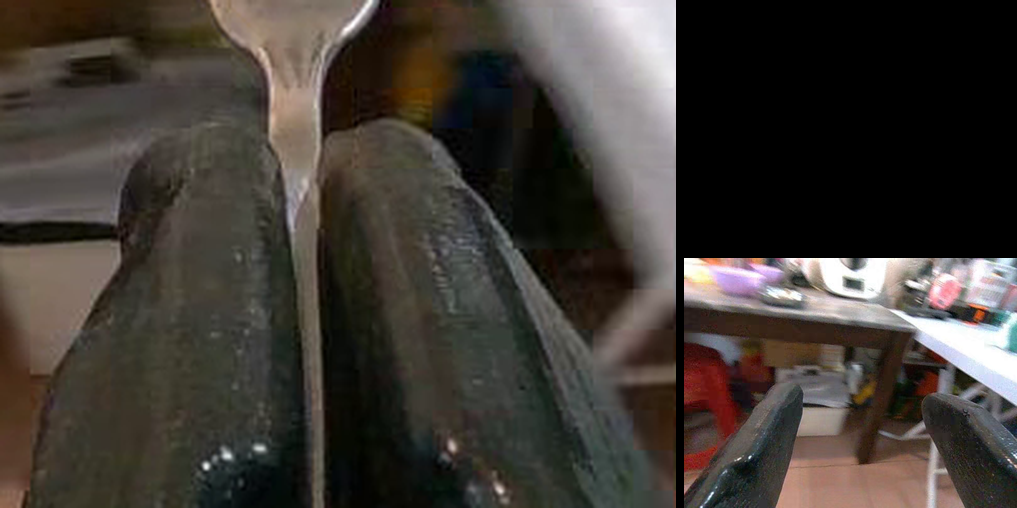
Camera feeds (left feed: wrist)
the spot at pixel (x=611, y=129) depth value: 0.33 m
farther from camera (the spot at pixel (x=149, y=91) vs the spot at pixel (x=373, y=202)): the spot at pixel (x=149, y=91)
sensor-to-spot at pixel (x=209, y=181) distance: 0.08 m
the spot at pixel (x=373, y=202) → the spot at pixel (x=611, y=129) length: 0.27 m
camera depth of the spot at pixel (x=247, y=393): 0.06 m
